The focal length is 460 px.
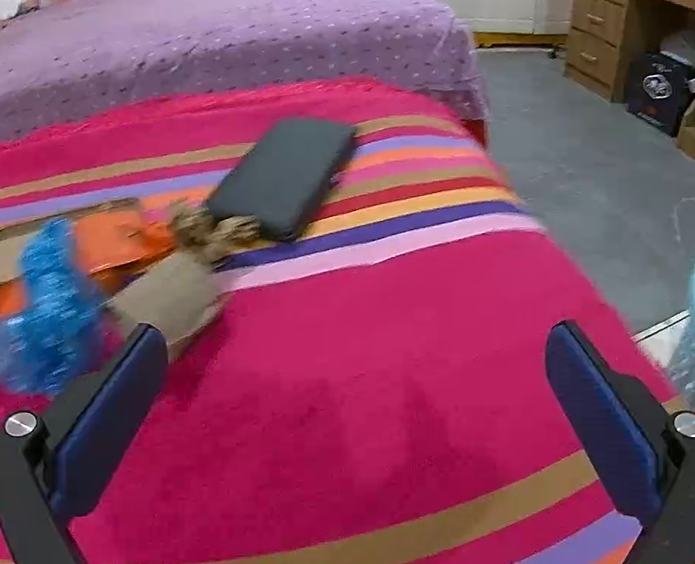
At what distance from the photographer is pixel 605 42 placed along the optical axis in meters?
1.675

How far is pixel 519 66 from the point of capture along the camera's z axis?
6.968ft

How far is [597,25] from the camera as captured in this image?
5.541 feet

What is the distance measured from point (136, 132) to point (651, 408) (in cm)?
45.7

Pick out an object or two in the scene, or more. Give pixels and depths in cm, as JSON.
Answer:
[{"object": "wooden desk", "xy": [639, 14], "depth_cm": 148.2}, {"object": "dark flat case", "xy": [290, 179], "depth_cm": 34.1}, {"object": "brown paper wad", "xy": [166, 303], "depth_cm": 23.1}, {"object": "purple bed", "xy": [173, 44], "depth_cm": 88.1}, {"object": "orange wrapper", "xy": [121, 239], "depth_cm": 29.1}, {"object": "striped red blanket", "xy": [369, 442], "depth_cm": 20.8}]

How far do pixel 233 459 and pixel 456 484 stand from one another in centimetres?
10.0

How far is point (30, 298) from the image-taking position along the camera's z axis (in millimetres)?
198

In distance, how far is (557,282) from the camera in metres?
0.278

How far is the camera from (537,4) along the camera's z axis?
223.7 cm

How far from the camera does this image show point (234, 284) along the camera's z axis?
285 millimetres

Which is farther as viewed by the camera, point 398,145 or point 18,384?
point 398,145

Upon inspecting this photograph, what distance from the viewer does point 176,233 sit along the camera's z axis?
0.902 feet

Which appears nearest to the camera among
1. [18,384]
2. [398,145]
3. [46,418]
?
[46,418]

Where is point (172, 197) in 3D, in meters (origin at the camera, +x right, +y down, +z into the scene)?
(-0.141, -0.064, 0.350)

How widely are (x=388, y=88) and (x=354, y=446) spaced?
1.344 feet

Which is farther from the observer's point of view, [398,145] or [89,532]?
[398,145]

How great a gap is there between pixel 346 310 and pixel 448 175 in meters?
0.161

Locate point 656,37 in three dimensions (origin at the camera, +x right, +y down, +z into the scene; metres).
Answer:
(1.428, -1.045, 1.553)
